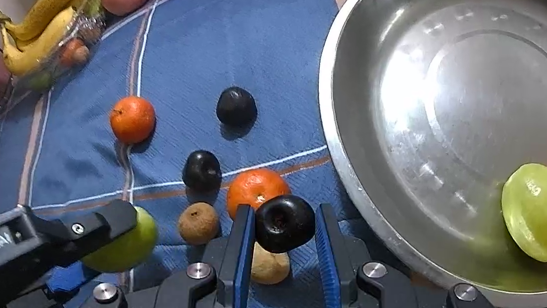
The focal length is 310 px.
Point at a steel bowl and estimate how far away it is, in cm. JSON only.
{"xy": [466, 65], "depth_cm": 17.2}
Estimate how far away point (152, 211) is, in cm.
20.9
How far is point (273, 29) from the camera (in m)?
0.23
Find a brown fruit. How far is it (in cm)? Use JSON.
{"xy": [198, 222], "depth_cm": 17.2}
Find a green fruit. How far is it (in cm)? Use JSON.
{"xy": [131, 247], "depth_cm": 14.4}
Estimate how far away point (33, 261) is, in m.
0.09
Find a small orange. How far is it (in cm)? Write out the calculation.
Location: (256, 186)
Endpoints: (226, 200), (280, 176)
Span in the image = √((280 - 226)² + (200 - 176)²) = 59 px
Real span ≈ 3.3 cm
Depth = focal length · real span / span in the image = 310 · 3.3 / 59 = 17.3 cm
